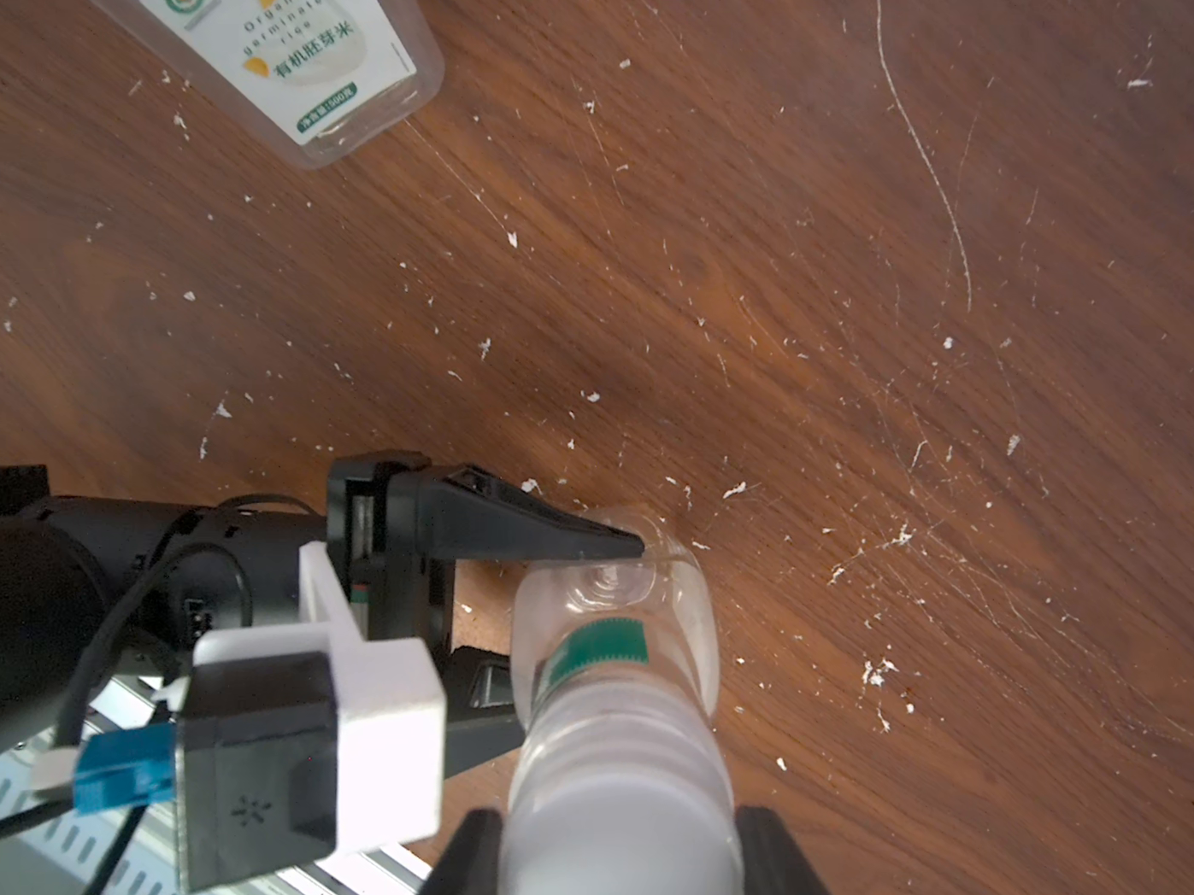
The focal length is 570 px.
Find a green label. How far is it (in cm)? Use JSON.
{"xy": [319, 113], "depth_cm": 24.0}
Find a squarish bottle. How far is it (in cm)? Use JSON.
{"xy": [620, 860], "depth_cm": 8.3}
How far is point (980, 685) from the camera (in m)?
0.306
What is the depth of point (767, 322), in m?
0.287
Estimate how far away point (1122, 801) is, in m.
0.314
